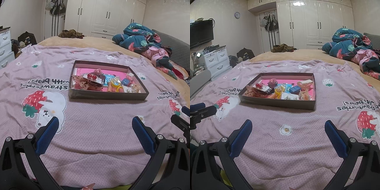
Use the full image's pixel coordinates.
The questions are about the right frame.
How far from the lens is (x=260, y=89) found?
36.4 centimetres

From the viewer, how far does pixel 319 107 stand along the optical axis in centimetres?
28.6

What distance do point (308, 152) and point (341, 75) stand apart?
0.478 m

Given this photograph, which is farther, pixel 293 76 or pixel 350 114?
pixel 293 76

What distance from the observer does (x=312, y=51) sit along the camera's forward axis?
1332mm

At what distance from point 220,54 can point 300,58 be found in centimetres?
142.0

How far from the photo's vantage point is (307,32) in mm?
2081

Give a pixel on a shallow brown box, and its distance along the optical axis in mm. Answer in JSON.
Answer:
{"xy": [277, 103], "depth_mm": 302}

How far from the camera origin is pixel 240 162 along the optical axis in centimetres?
15.3

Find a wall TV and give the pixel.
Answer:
(196, 35)

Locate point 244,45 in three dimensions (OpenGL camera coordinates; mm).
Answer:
(-1260, 1532, -2261)

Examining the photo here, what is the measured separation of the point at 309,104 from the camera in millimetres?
278

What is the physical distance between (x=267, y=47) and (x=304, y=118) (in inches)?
141.06

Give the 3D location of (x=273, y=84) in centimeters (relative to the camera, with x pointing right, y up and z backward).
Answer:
(-5.3, 4.6, -39.7)

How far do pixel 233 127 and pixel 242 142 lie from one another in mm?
209

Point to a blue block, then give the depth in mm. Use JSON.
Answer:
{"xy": [295, 89], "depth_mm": 350}

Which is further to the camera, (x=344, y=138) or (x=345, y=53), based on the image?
(x=345, y=53)

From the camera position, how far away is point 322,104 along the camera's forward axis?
0.963 ft

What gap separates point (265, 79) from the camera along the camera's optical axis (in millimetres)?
517

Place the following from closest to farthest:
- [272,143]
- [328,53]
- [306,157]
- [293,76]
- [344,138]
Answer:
[344,138]
[306,157]
[272,143]
[293,76]
[328,53]

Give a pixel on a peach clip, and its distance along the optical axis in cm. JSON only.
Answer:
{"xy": [304, 83], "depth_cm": 35.6}
